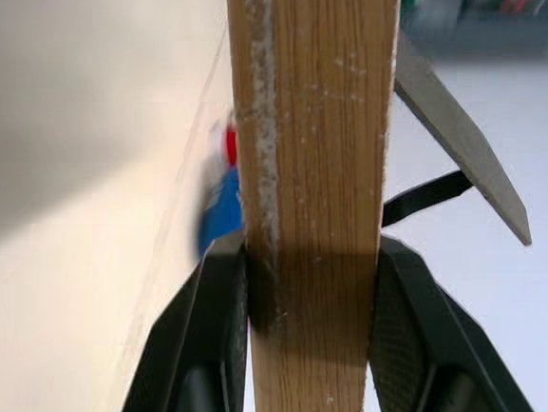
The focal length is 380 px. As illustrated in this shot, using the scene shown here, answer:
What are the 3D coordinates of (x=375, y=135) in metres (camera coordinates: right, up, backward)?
(0.020, 0.014, -0.072)

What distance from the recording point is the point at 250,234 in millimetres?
79

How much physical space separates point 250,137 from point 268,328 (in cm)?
4.3

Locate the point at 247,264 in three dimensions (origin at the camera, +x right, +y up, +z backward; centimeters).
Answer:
(-0.6, -1.3, -8.1)

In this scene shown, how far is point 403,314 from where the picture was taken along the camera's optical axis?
66mm

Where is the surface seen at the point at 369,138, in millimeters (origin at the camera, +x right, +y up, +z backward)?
(18, 13, -72)

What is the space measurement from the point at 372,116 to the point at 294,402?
0.073 metres

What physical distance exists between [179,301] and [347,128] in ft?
0.145

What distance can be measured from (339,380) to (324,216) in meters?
0.044

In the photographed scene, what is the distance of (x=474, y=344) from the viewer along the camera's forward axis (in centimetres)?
6.3

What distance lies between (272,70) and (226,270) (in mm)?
39

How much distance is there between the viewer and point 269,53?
0.068m

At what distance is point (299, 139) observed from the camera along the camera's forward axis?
0.071 m

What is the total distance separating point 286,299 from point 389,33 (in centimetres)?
5.6

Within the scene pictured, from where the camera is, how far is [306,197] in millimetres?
74

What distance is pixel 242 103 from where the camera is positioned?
0.236 ft

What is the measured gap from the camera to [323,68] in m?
0.068

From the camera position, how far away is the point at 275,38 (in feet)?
0.221
